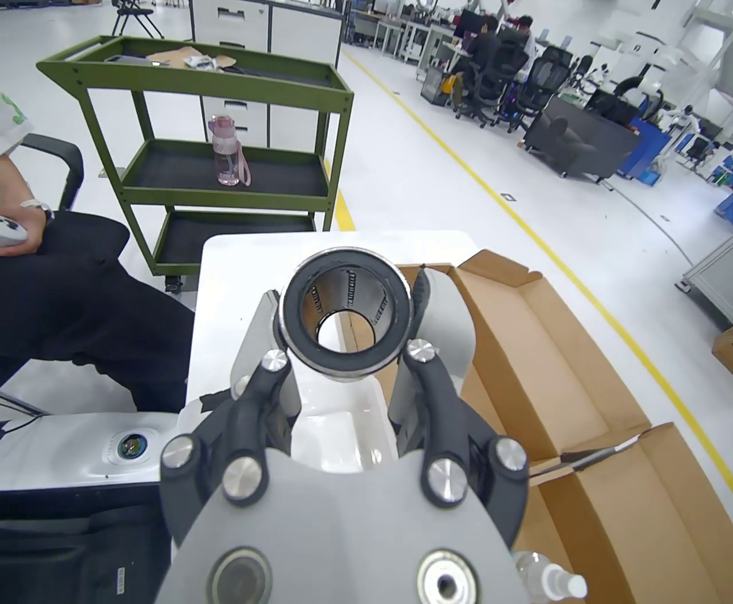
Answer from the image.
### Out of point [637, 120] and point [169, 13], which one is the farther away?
Point [169, 13].

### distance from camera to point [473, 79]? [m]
Approximately 3.49 metres.

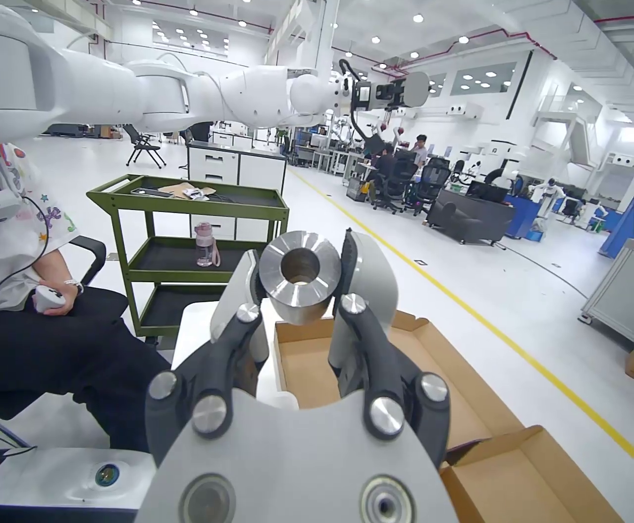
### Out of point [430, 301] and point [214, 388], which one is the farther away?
Point [430, 301].

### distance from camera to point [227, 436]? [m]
Approximately 0.05 metres.

